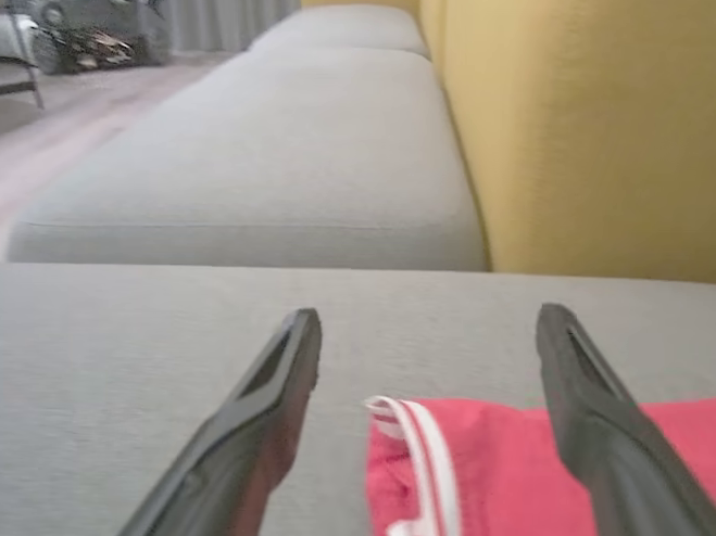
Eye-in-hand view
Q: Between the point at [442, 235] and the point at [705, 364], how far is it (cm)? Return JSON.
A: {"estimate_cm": 33.9}
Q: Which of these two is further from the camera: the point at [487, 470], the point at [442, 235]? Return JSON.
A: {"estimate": "point at [442, 235]"}
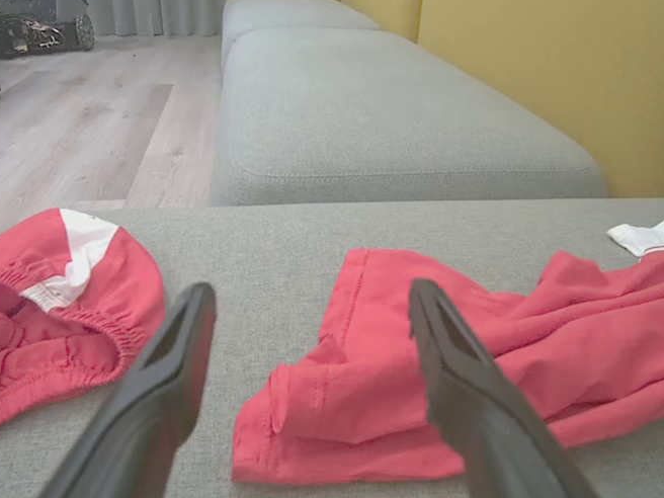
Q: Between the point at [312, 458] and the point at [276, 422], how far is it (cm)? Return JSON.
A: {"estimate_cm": 2.3}
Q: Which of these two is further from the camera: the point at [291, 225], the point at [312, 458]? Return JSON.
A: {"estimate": "point at [291, 225]"}
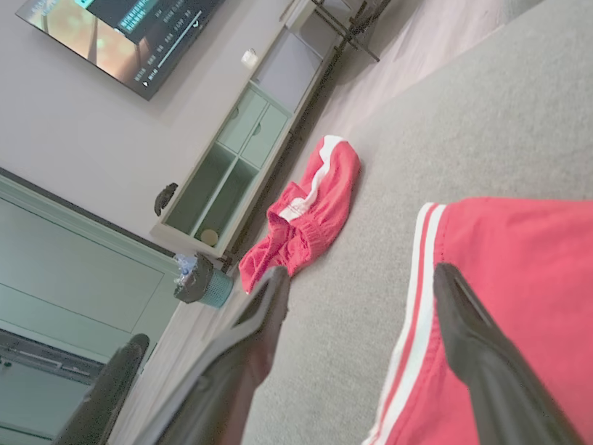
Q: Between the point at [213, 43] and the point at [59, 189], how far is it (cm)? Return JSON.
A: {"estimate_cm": 132.4}
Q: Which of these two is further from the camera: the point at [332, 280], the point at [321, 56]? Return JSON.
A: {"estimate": "point at [321, 56]"}
